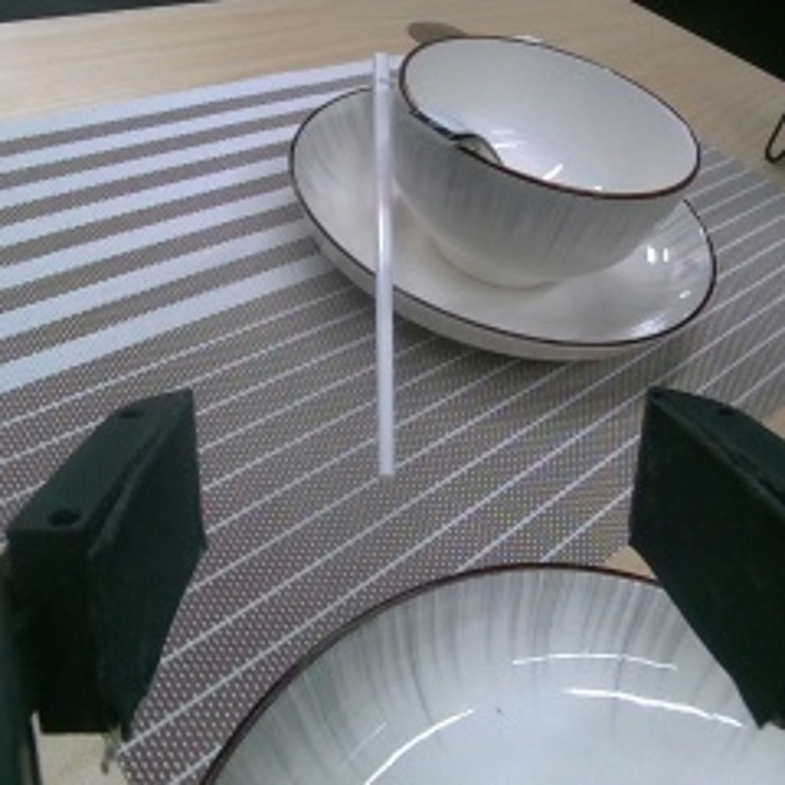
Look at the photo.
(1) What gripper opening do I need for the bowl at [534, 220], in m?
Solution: roughly 0.11 m
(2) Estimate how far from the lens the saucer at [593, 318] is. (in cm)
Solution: It's roughly 29 cm from the lens.
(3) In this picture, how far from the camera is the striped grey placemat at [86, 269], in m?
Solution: Approximately 0.26 m.
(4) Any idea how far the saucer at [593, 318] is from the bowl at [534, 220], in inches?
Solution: Roughly 3 in in a straight line.
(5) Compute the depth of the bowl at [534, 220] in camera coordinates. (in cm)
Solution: It's 23 cm away.
